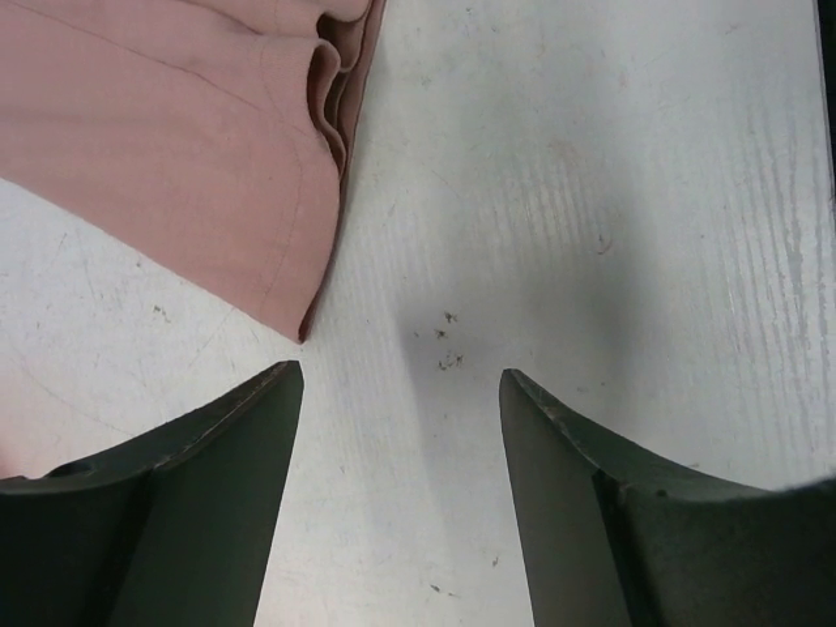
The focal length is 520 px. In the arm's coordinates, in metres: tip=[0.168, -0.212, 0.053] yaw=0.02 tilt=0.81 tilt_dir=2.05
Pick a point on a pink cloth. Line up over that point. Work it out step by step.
Pink cloth: at (187, 124)
Going straight down, the gripper lands at: (453, 347)
Error right in the picture ≈ -0.124 m
Error up in the picture ≈ 0.087 m
Picture right, in the arm's axes = (cos(yaw), sin(yaw)) = (cos(0.02), sin(0.02)) = (1.000, 0.020)
Picture up, in the arm's axes = (-sin(yaw), cos(yaw)) = (-0.020, 1.000)
Move = error right × picture right + error up × picture up = -0.124 × (1.000, 0.020) + 0.087 × (-0.020, 1.000) = (-0.126, 0.085) m
Goal = tip + move = (0.168, -0.212) + (-0.126, 0.085) = (0.042, -0.127) m
Distance to move = √((-0.126)² + 0.085²) = 0.152 m
Lined up to begin with (within 0.02 m)? 0.152 ≥ 0.02, so no
